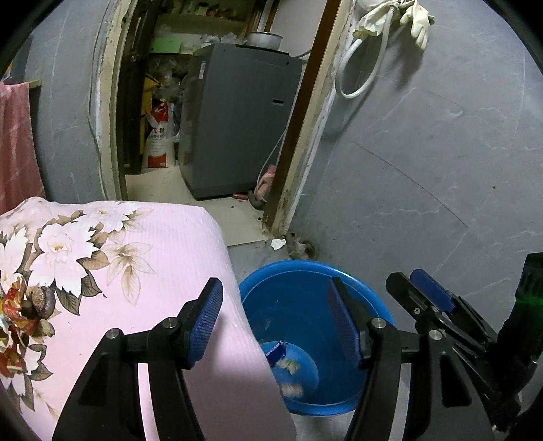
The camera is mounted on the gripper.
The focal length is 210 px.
Depth check: which is nearer the camera, pixel [338, 149] or pixel [433, 226]?
Looking at pixel [338, 149] and pixel [433, 226], the camera sits closer to pixel [433, 226].
Compared with pixel [255, 69], is pixel [330, 106] closer to the camera? (Y/N)
Y
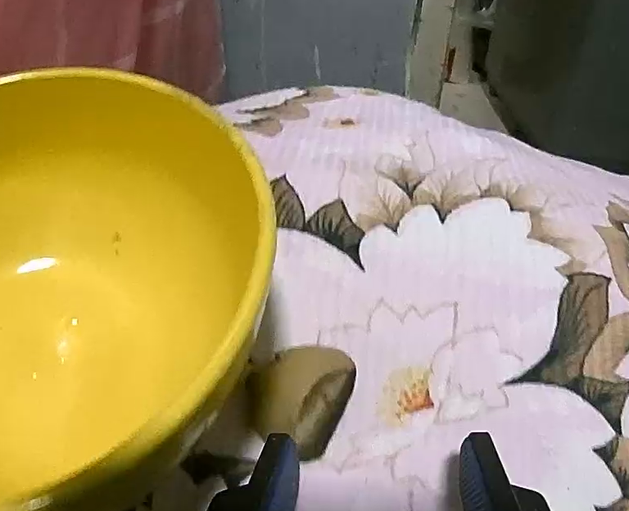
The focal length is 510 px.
Depth check: which is nearer the camera, pixel [507, 100] or pixel [624, 21]?
Looking at pixel [507, 100] and pixel [624, 21], the camera sits closer to pixel [624, 21].
Compared with pixel [487, 92], is pixel [248, 32] closer to the camera? (Y/N)
Y
